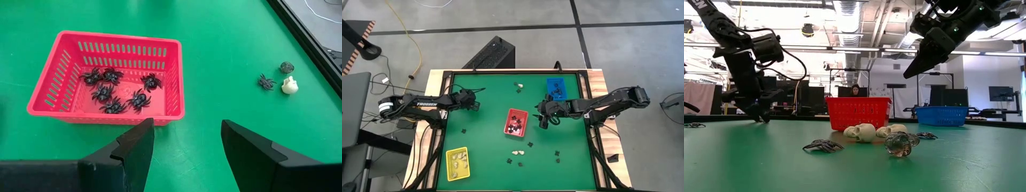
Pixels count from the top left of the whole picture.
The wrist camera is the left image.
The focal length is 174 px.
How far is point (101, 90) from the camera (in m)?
0.24
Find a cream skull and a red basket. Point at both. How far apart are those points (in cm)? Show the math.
Cream skull: at (289, 85), depth: about 27.9 cm
Red basket: at (176, 80), depth: about 21.3 cm
Gap in the image plane: about 18.5 cm
Depth gap = 27.9 - 21.3 = 6.6 cm
Distance = sqrt(gap in the image plane^2 + depth gap^2) = sqrt(18.5^2 + 6.6^2) = 19.6 cm
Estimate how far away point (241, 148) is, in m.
0.08
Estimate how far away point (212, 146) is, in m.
0.23
